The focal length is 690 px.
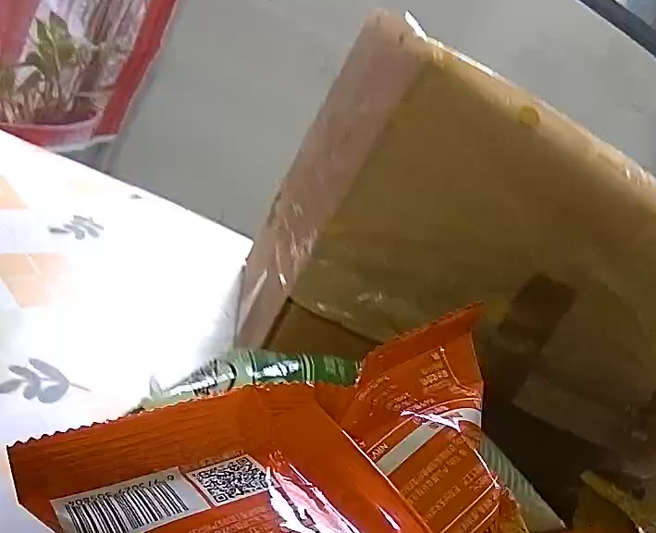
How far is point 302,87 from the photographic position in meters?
1.690

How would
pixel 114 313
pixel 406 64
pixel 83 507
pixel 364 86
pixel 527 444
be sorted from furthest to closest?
pixel 114 313 → pixel 527 444 → pixel 364 86 → pixel 406 64 → pixel 83 507

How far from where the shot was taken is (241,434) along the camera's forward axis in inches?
5.00

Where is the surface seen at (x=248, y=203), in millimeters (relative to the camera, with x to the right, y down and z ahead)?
(-206, -169, 1800)

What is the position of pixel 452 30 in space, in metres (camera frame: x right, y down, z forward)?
(0.306, -0.601, 1.644)

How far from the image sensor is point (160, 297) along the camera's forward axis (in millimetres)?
432

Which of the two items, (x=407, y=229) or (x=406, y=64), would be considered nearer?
(x=406, y=64)

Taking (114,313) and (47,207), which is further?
(47,207)

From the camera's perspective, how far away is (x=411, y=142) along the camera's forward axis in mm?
289

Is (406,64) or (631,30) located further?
(631,30)

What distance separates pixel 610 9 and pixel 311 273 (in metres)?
1.758

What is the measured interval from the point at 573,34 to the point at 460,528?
5.785ft

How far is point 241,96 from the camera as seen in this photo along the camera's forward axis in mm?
1693

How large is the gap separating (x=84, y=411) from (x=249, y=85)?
1470mm

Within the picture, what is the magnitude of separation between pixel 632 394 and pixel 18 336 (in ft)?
1.080

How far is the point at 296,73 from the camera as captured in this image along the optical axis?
1.676 metres

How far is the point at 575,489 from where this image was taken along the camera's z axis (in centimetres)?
36.6

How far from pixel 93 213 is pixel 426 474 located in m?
0.405

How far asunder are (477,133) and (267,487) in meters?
0.206

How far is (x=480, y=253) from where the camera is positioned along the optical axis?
1.019 feet

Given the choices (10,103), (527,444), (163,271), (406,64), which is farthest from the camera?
(10,103)

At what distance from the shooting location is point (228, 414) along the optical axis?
0.420 ft

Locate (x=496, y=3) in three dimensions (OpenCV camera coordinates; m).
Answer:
(0.414, -0.677, 1.619)
